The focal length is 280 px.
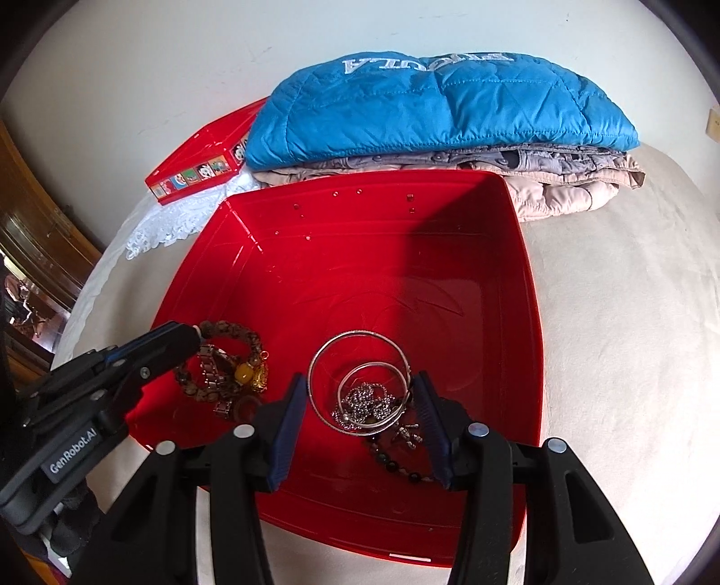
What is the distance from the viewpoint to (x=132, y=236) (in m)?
0.367

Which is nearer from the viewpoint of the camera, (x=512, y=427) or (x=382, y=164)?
(x=512, y=427)

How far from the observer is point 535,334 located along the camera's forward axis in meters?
0.106

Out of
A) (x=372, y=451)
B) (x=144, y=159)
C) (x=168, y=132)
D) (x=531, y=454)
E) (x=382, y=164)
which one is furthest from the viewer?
(x=144, y=159)

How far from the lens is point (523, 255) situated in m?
0.126

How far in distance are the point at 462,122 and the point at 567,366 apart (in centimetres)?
22.5

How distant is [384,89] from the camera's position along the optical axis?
0.719 feet

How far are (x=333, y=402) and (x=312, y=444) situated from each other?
3.3cm

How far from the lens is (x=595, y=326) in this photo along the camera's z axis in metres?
0.153

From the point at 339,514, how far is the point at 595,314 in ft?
0.758

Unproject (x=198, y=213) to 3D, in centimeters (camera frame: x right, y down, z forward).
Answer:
(-23.2, -13.5, 33.5)

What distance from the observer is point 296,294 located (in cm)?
23.6

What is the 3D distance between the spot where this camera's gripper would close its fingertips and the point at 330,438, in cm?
6.5

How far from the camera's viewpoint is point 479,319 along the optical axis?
183 mm

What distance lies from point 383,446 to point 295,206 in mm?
207

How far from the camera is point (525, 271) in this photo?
12.4 centimetres

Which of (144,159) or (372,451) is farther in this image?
(144,159)

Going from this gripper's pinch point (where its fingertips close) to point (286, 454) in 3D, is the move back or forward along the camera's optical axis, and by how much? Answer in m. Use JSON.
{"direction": "back", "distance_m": 0.051}

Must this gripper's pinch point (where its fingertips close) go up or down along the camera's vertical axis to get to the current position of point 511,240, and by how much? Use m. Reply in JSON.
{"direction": "up", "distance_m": 0.077}

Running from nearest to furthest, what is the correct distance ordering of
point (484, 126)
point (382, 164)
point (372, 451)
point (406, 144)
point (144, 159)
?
1. point (372, 451)
2. point (484, 126)
3. point (406, 144)
4. point (382, 164)
5. point (144, 159)

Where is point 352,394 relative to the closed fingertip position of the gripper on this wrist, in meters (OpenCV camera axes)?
(-0.006, 0.021, 0.045)

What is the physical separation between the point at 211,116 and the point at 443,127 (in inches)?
22.73

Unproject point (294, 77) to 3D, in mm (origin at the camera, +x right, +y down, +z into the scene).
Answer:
(-92, -328, 286)

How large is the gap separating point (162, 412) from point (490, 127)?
0.375 meters

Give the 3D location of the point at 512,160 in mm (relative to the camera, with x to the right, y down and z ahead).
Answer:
(146, -140, 208)

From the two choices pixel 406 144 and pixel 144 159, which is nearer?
pixel 406 144

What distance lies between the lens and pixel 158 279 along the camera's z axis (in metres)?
0.315
